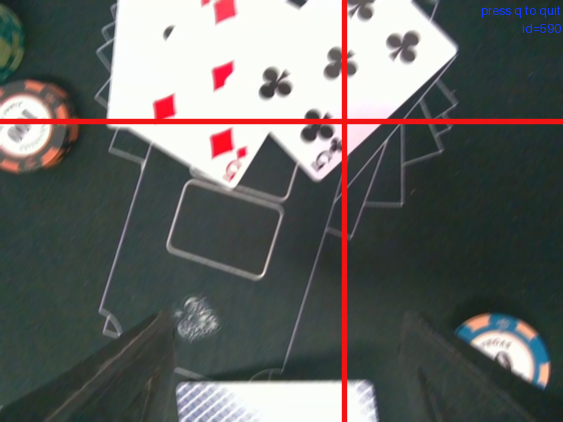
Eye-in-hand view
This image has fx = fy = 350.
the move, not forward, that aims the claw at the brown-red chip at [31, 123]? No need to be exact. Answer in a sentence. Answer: Go 11 centimetres left and 4 centimetres up.
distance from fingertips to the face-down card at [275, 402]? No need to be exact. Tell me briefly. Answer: Close to 7 centimetres.
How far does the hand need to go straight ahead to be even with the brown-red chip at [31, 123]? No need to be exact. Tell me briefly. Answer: Looks like 8 centimetres.
